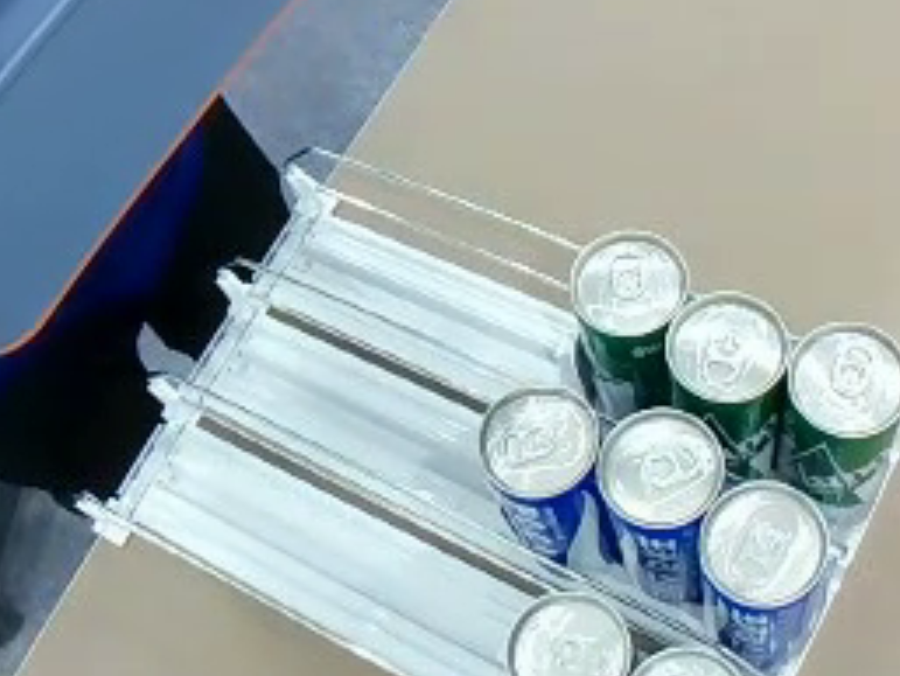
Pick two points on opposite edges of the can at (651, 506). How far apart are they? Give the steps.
Real span: about 4.1 cm
Edges: (607, 506), (709, 506)
Span in the image = 709 - 607 = 102 px
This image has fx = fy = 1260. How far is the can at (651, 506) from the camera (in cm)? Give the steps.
Distance from the camera = focal length * real span / span in the image = 1260 * 4.1 / 102 = 50.6 cm
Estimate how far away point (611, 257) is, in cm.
53.8
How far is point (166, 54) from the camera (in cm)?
49.5
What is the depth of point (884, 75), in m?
0.700
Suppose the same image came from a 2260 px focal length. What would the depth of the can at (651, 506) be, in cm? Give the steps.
Distance from the camera = focal length * real span / span in the image = 2260 * 4.1 / 102 = 90.8 cm
